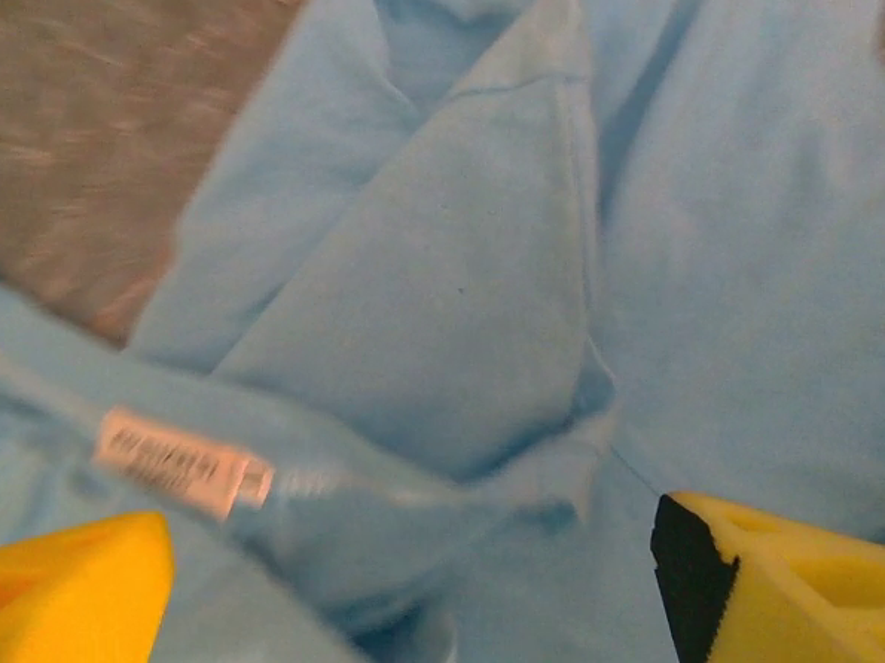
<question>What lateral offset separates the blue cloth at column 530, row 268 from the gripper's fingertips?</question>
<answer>Approximately 1.3 in to the right.</answer>
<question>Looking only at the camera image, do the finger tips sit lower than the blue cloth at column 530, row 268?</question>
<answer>Yes.</answer>
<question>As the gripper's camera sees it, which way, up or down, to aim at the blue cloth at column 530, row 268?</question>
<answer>Camera frame says up.</answer>
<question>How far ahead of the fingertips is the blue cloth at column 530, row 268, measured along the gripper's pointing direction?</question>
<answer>Roughly 3.1 in ahead of the tips.</answer>
